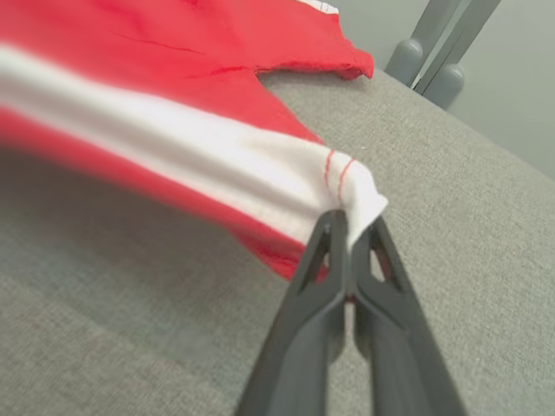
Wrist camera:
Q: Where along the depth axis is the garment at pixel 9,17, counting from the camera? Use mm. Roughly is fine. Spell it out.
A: two hundred fourteen millimetres
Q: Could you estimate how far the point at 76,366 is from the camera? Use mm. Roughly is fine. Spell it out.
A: one hundred eighty-eight millimetres
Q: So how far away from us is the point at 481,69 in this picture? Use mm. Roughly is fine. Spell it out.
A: six hundred nine millimetres
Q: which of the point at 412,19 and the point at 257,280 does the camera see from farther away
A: the point at 412,19
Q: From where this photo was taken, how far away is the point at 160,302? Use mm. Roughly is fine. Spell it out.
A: two hundred seven millimetres
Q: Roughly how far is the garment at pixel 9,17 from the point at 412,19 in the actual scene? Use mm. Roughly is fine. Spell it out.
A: five hundred thirty millimetres
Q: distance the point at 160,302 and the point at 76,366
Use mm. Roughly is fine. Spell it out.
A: thirty-eight millimetres
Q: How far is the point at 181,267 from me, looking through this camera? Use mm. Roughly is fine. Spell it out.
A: two hundred eighteen millimetres
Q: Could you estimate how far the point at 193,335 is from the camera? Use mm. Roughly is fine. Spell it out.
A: two hundred three millimetres
